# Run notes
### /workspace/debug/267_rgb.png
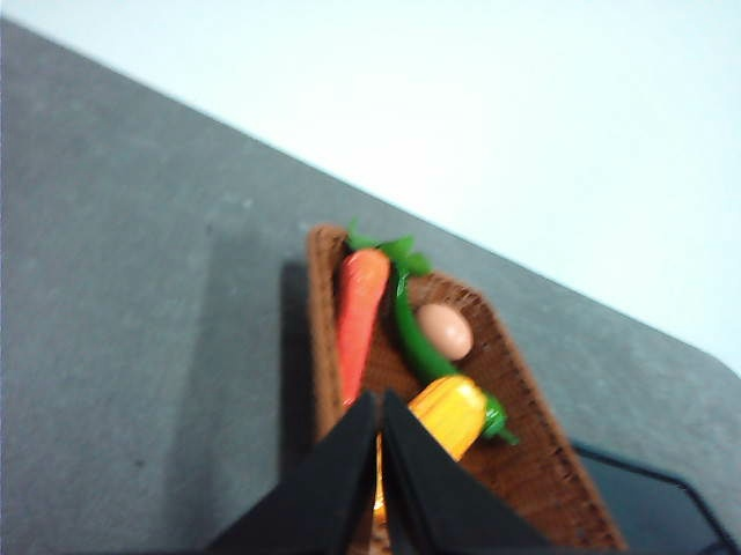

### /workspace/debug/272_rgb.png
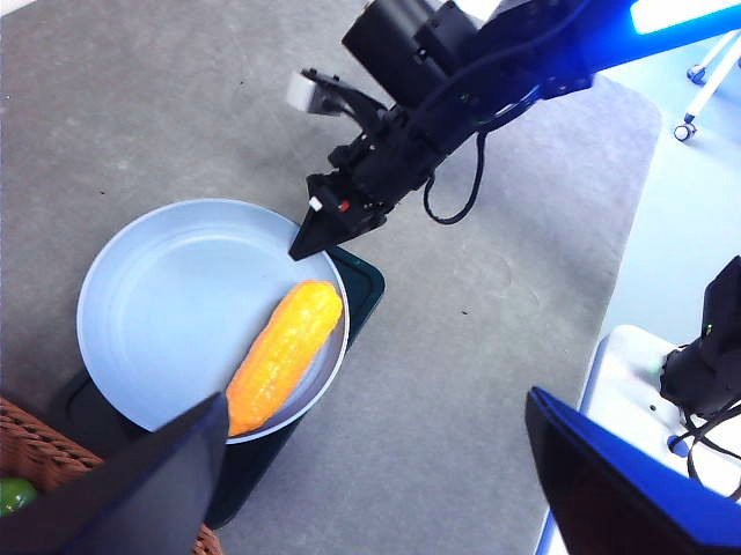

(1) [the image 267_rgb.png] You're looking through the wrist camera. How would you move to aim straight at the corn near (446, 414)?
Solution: Slide 4.1 cm to the right and 12.7 cm down.
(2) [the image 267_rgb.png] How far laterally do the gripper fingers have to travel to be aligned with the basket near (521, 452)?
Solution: My estimate is 10.2 cm to the right.
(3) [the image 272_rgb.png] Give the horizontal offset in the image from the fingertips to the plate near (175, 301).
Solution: About 18.0 cm to the left.
